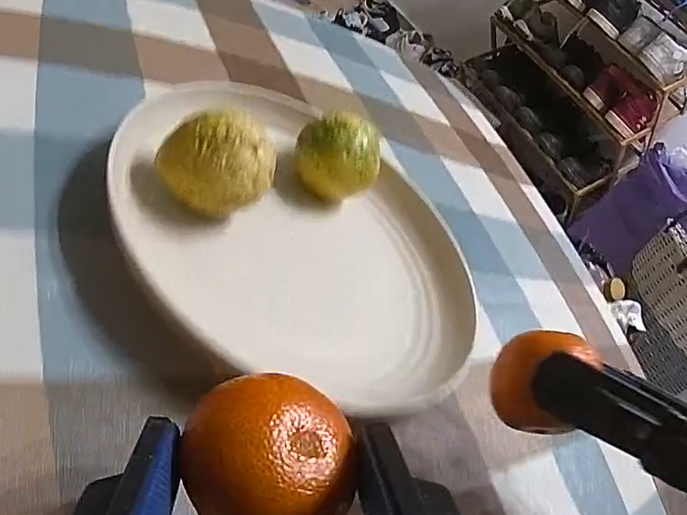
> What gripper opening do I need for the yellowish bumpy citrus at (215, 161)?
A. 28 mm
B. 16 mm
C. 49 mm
C. 49 mm
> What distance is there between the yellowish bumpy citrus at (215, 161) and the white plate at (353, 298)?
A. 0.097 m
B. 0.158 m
A. 0.097 m
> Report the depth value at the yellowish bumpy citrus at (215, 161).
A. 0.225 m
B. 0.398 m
A. 0.225 m
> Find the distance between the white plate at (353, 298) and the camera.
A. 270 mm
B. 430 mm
A. 270 mm
